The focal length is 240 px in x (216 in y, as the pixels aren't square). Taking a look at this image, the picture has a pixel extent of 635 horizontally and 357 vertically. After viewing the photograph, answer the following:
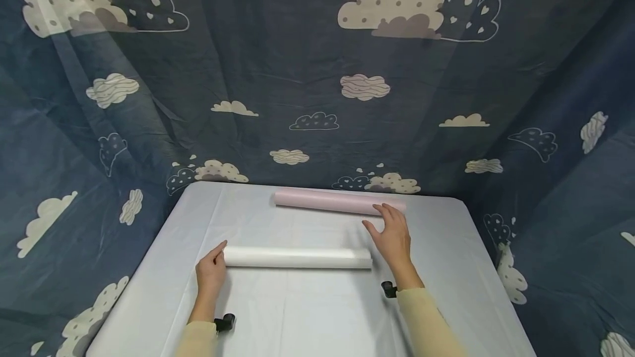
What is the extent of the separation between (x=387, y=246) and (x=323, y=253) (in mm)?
190

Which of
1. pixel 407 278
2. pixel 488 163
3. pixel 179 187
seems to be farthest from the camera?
pixel 179 187

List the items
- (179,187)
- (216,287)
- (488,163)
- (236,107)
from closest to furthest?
(216,287)
(236,107)
(488,163)
(179,187)

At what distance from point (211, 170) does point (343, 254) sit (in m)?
0.555

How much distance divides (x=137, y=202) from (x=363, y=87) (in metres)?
0.666

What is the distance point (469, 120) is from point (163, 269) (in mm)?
929

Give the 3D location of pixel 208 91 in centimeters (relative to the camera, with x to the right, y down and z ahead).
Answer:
(-26.1, -25.0, 62.5)

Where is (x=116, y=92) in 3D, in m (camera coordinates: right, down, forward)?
(-0.453, -0.225, 0.567)

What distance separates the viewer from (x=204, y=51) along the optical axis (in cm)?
54.4

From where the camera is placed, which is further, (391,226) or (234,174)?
(234,174)

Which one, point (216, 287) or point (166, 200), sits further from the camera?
point (166, 200)

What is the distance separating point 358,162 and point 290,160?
219 millimetres

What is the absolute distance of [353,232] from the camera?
72.5 centimetres

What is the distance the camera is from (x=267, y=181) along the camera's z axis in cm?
87.0

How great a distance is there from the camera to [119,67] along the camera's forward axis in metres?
0.545

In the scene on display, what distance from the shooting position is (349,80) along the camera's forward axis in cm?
57.2

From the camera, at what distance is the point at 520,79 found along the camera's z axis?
538 mm

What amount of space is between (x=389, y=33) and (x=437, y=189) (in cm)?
58.8

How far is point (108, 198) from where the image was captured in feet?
1.754

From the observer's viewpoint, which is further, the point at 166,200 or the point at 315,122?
the point at 166,200

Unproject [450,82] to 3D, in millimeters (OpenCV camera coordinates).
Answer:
(322, -242, 546)

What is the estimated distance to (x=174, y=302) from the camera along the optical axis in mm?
594

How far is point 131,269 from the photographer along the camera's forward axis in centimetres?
63.4
